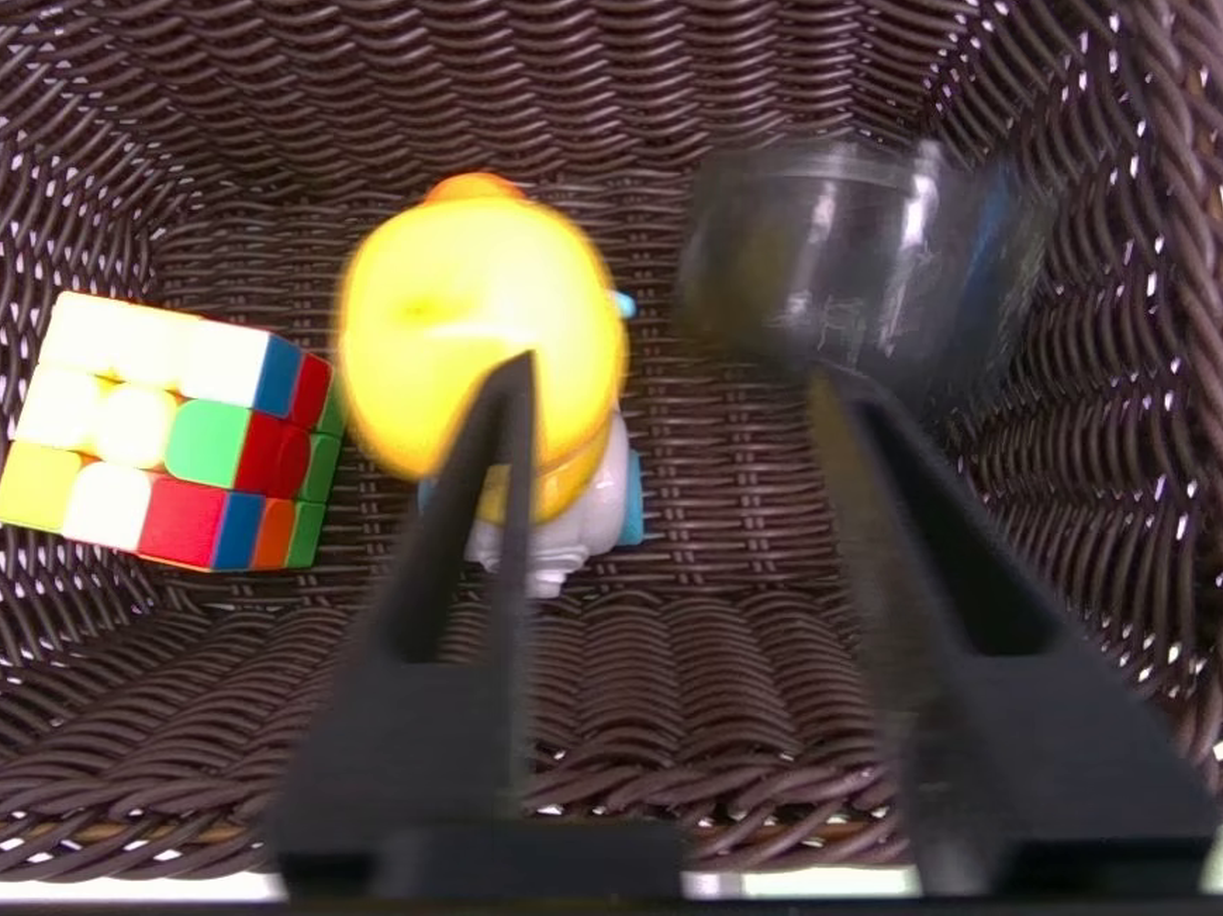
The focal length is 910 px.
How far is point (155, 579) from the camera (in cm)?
26.1
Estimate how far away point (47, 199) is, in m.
0.247
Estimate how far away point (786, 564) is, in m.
0.248
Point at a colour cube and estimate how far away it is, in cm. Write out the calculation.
Position in the image: (175, 449)
Opposite edges: (146, 558), (204, 320)
Size in the image = √((204 - 146)² + (558 - 320)²) = 245 px
Real size ≈ 5.5 cm
Distance from the camera = focal length × real size / size in the image = 910 × 5.5 / 245 = 20.4 cm
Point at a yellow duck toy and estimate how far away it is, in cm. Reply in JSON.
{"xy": [474, 284], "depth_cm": 14.3}
